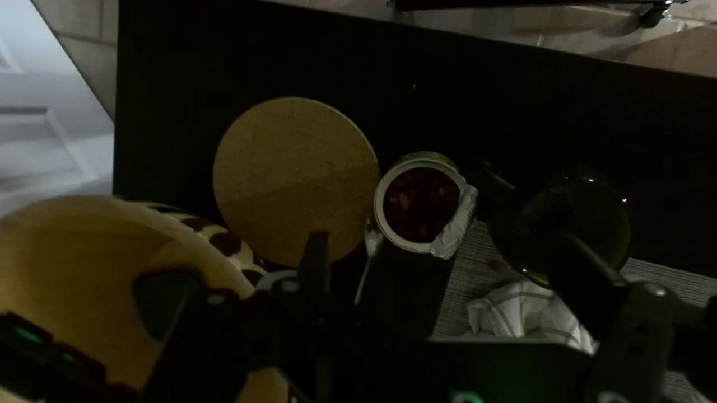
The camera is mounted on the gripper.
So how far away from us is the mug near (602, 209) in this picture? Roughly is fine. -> 12in
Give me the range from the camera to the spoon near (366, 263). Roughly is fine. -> 18in
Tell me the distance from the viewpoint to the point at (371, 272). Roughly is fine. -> 18in
